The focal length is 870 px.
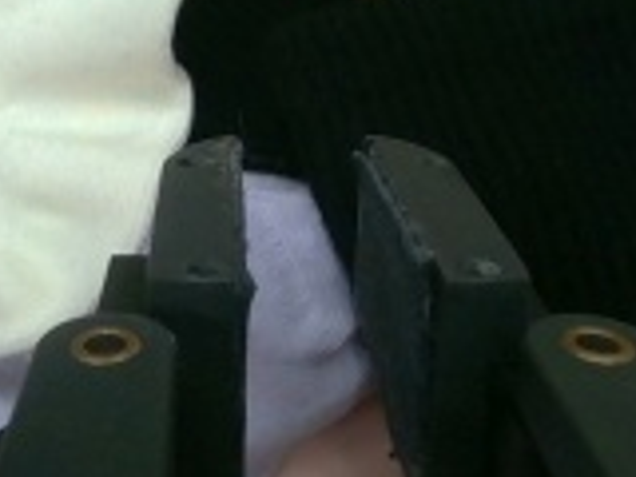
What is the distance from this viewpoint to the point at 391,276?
0.09 m

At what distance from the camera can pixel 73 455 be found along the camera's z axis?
5.8cm

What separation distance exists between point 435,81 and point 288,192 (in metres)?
0.03

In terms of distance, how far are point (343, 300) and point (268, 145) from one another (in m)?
0.03

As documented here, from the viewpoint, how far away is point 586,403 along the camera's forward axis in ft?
0.22

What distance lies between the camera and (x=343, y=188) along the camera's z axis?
119mm

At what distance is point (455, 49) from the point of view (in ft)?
0.41

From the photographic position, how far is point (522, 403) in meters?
0.07

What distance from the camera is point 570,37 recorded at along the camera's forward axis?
0.13 m

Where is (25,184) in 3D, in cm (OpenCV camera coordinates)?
(-4.9, -0.9, 14.0)

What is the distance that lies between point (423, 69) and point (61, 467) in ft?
0.28

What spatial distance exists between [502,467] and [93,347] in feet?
0.12

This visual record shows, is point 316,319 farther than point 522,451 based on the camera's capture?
Yes

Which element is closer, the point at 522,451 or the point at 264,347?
the point at 522,451

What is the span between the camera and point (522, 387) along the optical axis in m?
0.07

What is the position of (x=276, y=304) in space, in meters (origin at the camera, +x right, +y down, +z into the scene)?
(-0.006, 0.008, 0.113)

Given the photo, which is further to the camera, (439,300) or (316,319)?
(316,319)

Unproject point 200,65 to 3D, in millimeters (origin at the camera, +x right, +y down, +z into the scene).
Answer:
(-22, -33, 160)

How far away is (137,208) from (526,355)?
7.4 cm

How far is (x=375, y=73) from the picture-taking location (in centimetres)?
12.6

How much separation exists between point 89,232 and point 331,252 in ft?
0.13
